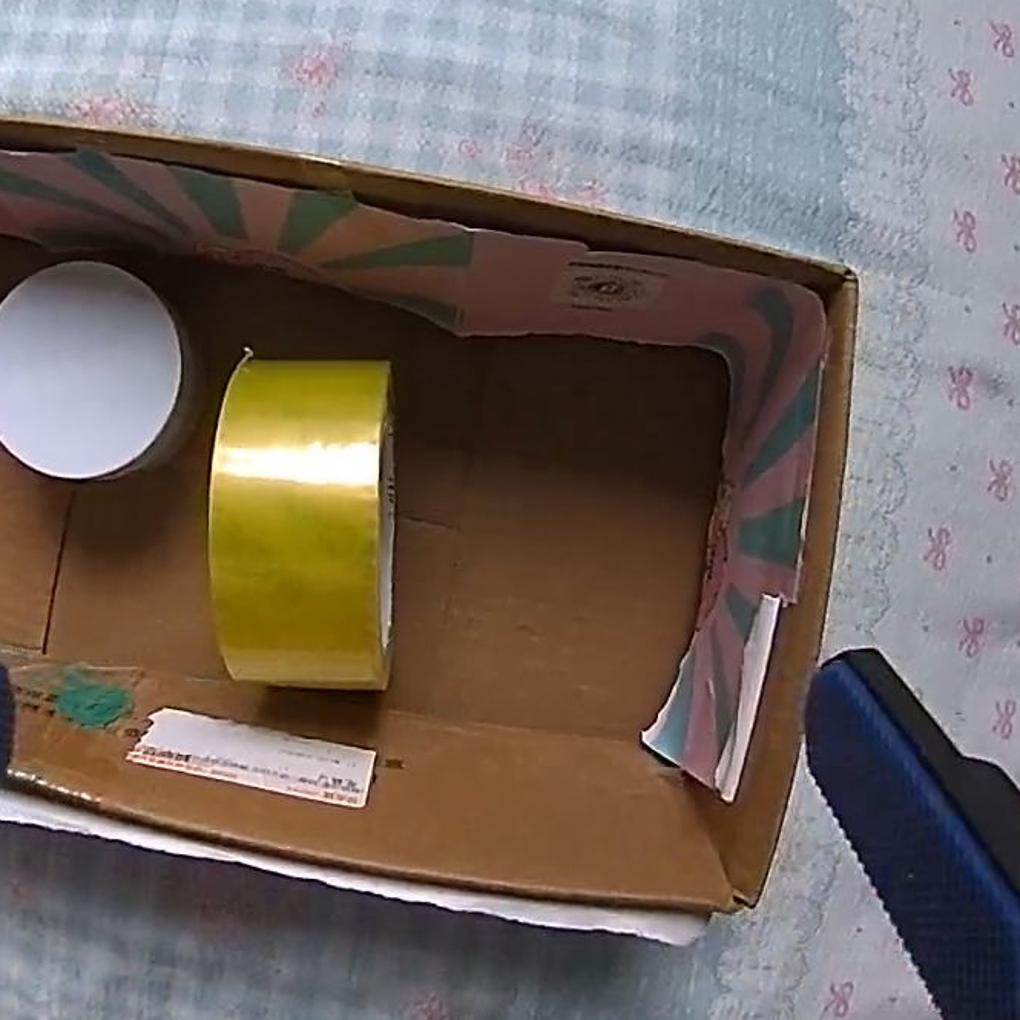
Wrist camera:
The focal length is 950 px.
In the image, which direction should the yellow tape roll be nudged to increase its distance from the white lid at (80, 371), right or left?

Right.

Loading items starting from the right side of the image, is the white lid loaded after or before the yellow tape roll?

After.

